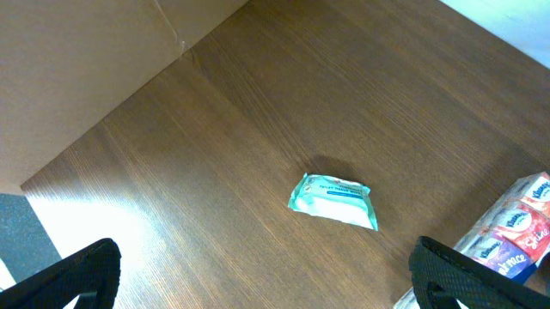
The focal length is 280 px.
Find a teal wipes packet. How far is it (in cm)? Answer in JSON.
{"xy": [331, 197], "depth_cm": 39.0}
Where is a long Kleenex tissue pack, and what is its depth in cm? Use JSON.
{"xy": [504, 243], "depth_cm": 34.1}
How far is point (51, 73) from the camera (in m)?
0.394
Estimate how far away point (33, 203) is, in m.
0.484
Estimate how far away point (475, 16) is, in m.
0.495
